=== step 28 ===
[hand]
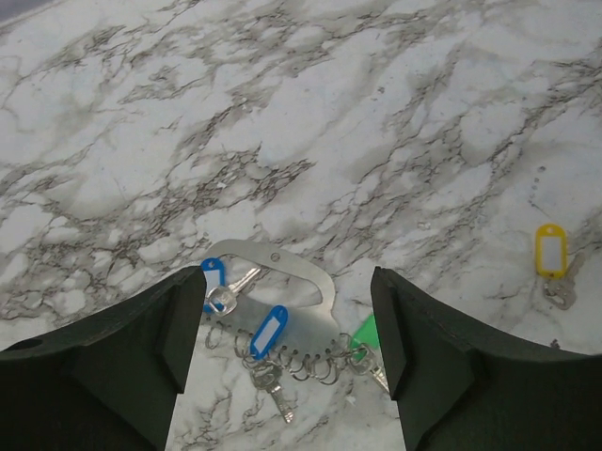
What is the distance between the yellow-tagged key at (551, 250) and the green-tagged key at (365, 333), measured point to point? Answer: around 174 mm
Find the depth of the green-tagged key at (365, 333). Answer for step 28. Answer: around 309 mm
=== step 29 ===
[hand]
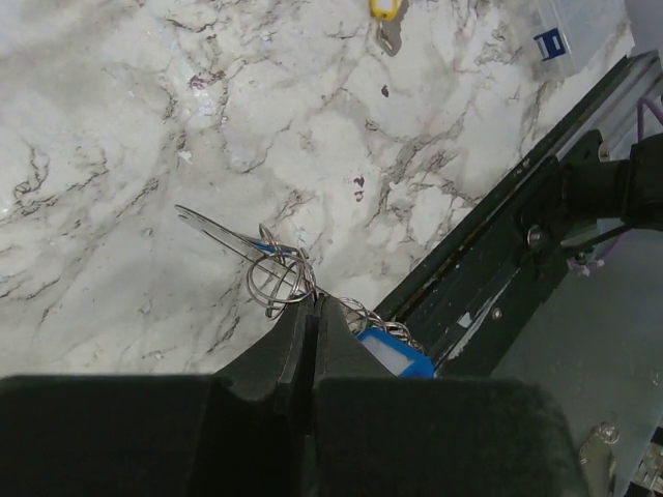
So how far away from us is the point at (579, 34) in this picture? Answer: around 406 mm
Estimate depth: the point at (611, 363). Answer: around 563 mm
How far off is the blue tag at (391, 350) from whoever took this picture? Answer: around 162 mm
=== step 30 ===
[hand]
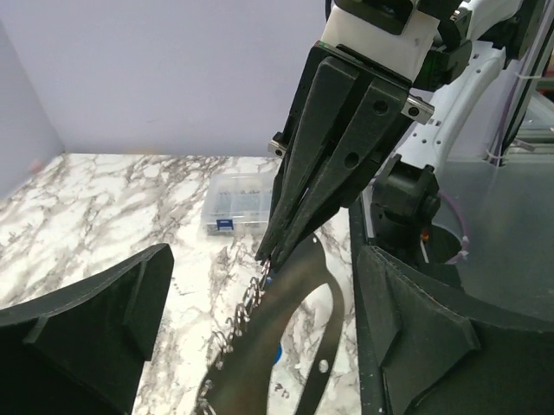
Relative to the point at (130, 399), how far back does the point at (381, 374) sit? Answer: around 297 mm
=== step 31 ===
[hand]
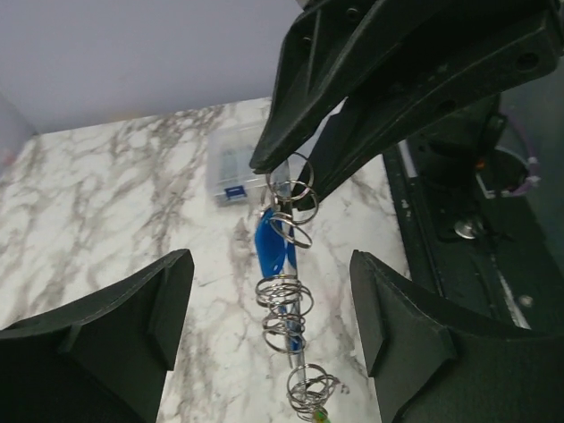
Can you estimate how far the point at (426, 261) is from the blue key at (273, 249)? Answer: around 293 mm
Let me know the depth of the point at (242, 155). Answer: around 522 mm
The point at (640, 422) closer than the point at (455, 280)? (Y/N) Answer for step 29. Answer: N
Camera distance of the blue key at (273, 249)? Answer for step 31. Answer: around 170 mm
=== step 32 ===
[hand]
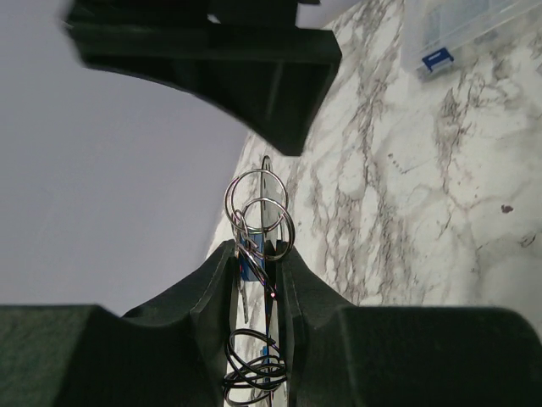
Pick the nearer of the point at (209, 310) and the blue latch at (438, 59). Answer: the point at (209, 310)
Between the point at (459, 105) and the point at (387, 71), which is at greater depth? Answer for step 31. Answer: the point at (387, 71)
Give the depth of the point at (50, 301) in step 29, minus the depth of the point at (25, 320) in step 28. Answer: -119 mm
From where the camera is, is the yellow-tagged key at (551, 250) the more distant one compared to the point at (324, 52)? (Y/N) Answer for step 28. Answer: N
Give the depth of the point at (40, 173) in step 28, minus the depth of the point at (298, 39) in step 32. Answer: 247 mm
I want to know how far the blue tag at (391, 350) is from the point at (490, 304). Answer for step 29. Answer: around 286 mm
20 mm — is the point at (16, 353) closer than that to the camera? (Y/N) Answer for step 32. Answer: N
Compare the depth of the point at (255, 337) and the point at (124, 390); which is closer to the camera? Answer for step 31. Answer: the point at (124, 390)
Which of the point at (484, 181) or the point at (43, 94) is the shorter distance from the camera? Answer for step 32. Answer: the point at (484, 181)
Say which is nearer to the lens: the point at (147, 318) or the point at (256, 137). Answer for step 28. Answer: the point at (147, 318)
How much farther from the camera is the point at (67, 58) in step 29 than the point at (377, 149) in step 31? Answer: 55 mm
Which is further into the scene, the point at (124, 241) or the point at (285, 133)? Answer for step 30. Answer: the point at (124, 241)
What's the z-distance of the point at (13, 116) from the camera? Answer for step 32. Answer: around 545 mm
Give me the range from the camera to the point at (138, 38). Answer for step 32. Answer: around 116 mm
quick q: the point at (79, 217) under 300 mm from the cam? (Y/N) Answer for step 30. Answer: N
